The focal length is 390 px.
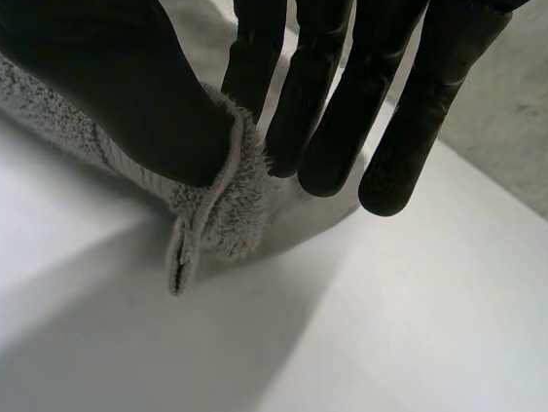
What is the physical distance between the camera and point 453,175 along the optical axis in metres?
0.535

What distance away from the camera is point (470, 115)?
60.5 centimetres

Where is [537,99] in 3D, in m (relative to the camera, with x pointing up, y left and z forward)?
(0.155, -0.384, 0.559)

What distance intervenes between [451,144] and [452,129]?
0.083ft

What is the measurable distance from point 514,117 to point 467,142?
0.072 m

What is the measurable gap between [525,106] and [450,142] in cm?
11.2

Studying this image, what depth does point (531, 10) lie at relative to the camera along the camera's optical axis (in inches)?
20.74

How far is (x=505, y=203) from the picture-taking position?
561 mm

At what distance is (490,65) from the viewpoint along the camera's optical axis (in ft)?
1.869

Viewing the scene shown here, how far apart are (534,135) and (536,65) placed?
0.330 ft

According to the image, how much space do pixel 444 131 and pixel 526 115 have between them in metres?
0.113

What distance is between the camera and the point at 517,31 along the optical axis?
21.34 inches

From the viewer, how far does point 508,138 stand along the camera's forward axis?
59.3 centimetres

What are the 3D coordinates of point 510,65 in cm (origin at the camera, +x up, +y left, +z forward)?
(20.4, -34.4, 55.9)

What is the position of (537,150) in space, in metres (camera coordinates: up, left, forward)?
(0.084, -0.399, 0.582)

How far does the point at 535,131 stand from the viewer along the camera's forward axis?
574 mm

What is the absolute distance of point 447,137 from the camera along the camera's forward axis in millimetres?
630
